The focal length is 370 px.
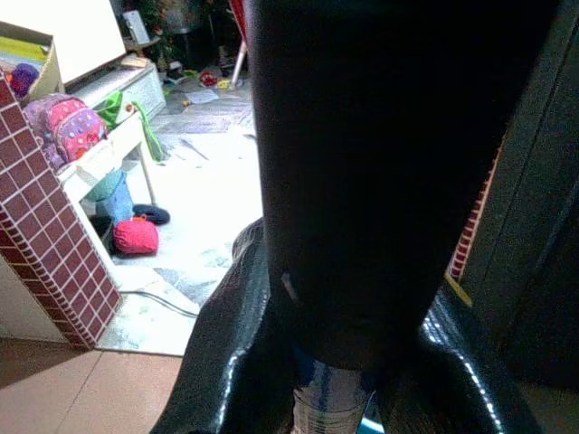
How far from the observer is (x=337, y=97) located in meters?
0.047

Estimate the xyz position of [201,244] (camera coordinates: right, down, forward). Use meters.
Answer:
(-0.312, 0.115, 1.286)

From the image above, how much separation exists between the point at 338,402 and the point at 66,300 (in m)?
1.002

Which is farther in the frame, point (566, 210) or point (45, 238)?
point (45, 238)

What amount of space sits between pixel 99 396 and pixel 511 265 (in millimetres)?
952

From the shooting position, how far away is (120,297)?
1.103 m

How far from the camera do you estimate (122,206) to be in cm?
135.9

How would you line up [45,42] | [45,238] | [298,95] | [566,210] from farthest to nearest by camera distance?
1. [45,42]
2. [45,238]
3. [566,210]
4. [298,95]

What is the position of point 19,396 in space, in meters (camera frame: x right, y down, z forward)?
(-0.665, 0.454, 0.901)

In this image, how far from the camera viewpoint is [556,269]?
2.094ft

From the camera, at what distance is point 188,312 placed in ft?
3.458

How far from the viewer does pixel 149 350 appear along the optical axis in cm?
96.5

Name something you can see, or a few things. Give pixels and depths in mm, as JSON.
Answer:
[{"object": "pink backpack", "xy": [58, 127], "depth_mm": 954}]

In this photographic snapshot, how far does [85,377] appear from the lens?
92.5 centimetres

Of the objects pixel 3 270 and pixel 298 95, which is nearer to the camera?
pixel 298 95

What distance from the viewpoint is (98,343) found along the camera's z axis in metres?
0.994

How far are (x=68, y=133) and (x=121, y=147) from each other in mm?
202

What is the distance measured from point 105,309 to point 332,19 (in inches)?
45.75
